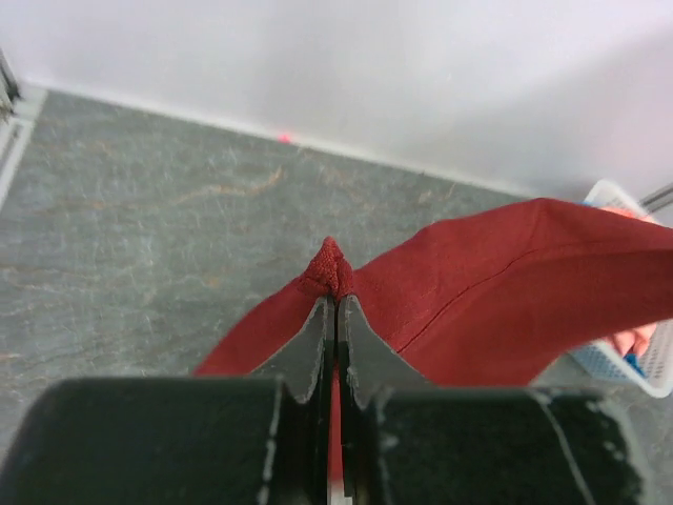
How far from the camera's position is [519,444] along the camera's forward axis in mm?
31

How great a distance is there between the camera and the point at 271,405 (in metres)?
0.04

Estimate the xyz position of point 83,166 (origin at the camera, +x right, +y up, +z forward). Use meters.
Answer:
(-0.354, 0.119, 0.558)

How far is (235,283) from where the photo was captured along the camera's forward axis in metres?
0.56

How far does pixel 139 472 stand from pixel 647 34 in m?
0.72

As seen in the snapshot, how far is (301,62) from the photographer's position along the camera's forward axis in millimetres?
573

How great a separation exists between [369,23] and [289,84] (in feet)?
0.48

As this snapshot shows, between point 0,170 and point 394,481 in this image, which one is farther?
point 0,170

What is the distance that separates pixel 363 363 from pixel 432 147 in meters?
0.70

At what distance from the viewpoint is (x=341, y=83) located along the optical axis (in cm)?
60.6

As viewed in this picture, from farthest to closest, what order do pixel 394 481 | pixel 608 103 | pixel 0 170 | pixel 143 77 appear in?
pixel 608 103 > pixel 143 77 > pixel 0 170 > pixel 394 481

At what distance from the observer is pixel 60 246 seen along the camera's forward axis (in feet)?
1.66

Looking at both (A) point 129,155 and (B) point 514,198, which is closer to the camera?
(A) point 129,155

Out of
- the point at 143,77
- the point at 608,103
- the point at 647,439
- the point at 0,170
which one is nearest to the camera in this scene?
the point at 0,170

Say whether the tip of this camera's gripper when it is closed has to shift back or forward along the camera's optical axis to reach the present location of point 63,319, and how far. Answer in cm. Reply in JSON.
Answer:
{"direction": "forward", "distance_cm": 32.6}

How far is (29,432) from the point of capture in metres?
0.03

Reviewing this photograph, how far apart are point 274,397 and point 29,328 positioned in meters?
0.55

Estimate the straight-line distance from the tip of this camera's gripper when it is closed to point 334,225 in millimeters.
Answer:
513

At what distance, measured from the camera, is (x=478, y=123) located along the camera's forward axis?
2.237ft

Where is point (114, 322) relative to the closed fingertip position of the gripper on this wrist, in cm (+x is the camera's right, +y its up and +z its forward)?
(-27.3, -6.4, 34.3)

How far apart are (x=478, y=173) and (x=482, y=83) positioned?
0.22m

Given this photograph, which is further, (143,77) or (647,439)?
(647,439)

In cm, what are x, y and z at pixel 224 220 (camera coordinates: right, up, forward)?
(-17.1, 4.9, 59.7)

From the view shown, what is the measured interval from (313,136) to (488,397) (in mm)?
706

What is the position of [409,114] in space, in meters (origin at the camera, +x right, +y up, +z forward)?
(0.108, 0.225, 0.661)

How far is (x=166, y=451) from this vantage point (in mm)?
31

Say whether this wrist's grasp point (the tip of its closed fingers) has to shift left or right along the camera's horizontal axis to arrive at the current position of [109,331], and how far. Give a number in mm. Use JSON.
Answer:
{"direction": "left", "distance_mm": 275}
